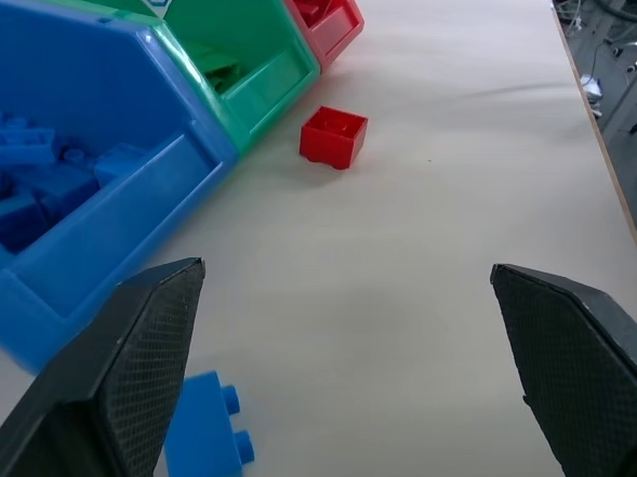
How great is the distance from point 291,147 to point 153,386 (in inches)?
8.41

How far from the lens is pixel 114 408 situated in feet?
0.19

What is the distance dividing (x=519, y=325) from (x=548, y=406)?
0.02 metres

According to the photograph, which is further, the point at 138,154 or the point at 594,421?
the point at 138,154

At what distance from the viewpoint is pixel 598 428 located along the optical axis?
65mm

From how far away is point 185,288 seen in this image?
8.9 cm

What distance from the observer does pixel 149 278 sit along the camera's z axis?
81 mm

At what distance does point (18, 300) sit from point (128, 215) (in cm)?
4.5

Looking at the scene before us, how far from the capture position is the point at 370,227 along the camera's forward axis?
0.719 ft

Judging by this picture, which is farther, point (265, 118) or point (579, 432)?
point (265, 118)

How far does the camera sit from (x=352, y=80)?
0.35 m

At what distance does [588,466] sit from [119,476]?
7.3 cm

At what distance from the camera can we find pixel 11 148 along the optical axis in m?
0.18

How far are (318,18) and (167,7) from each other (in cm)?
11.2

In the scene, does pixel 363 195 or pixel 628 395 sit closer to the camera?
pixel 628 395

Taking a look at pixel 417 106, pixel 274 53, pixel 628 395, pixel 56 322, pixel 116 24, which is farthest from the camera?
pixel 417 106

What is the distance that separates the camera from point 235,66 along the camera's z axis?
11.02 inches

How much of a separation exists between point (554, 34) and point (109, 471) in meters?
0.61

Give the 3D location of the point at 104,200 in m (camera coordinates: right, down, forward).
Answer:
(-0.072, -0.013, 0.144)

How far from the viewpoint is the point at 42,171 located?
0.641ft

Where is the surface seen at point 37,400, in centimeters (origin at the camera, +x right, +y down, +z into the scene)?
(-3.7, 2.1, 5.5)

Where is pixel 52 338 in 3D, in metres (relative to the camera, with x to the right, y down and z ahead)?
(-0.075, 0.028, 0.118)

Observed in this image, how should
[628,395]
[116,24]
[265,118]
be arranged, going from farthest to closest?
[265,118] > [116,24] > [628,395]
